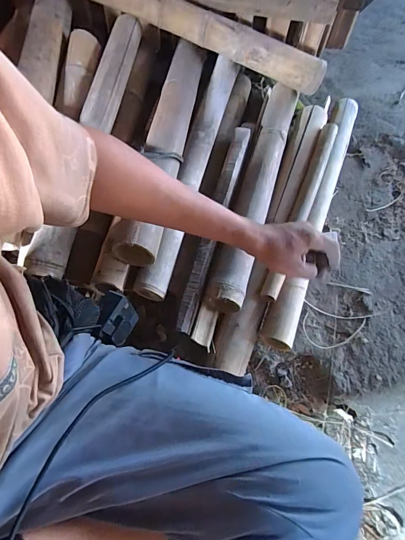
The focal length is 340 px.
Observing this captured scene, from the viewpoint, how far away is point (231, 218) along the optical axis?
1.422ft

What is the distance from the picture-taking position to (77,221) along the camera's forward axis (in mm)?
335

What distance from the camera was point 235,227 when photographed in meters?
0.436

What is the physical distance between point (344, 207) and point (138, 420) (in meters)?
0.651

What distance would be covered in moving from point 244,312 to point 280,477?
0.933 ft

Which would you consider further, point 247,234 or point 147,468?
point 247,234

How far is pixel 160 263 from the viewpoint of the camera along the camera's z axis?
595 millimetres

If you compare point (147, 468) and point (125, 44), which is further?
point (125, 44)

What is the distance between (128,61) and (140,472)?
0.725m

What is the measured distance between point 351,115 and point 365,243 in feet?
1.079

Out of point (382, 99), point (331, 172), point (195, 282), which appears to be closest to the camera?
point (195, 282)

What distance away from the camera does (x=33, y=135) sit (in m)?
0.216

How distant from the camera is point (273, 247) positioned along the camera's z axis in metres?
0.457

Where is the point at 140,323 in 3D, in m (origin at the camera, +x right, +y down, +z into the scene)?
(-0.124, 0.107, 0.667)

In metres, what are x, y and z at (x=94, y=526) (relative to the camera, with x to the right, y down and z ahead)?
(-0.128, 0.305, 0.398)

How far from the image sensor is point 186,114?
0.691 metres

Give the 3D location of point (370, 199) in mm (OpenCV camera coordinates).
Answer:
(406, -171, 810)

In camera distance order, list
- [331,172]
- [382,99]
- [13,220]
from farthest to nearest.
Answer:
[382,99]
[331,172]
[13,220]

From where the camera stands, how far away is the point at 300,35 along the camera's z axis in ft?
2.526

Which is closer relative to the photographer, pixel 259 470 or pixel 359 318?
pixel 259 470

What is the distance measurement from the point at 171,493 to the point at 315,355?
409 millimetres

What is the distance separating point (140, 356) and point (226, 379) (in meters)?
0.121

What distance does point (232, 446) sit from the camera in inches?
14.94
